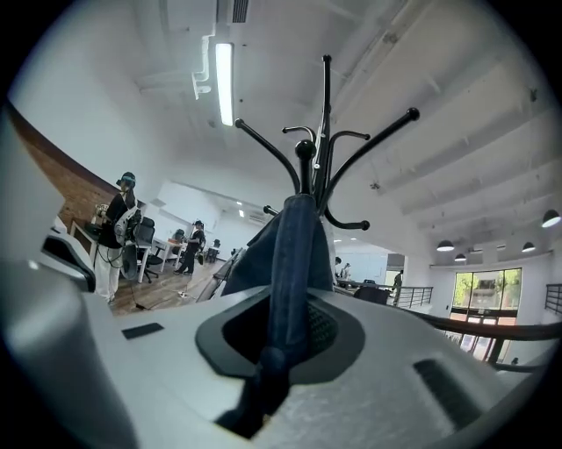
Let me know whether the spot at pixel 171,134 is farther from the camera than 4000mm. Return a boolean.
False
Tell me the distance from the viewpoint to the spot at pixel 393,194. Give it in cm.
About 302.0cm.
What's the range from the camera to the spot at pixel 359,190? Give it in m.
About 3.248m.
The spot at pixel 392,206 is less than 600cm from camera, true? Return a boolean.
True
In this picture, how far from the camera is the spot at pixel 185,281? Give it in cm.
About 268.9cm.
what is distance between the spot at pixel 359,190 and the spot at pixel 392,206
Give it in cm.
About 136.7cm.
